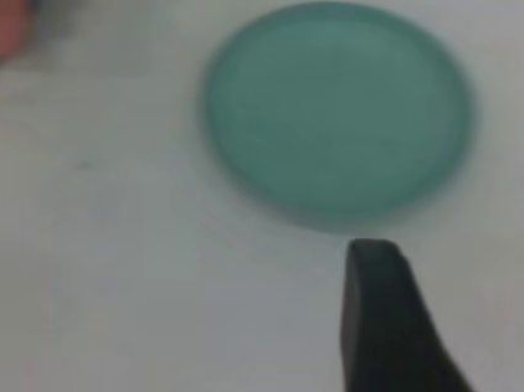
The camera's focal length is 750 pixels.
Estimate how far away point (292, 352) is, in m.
0.472
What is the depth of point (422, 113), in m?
0.566
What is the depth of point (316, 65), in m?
0.606
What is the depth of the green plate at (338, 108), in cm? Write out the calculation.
Physical span: about 19.8 cm
Edges: (205, 111), (472, 111)
Span in pixels = 472 - 205 = 267 px
Distance from the camera = focal length * physical span / span in pixels = 750 * 19.8 / 267 = 55.6 cm
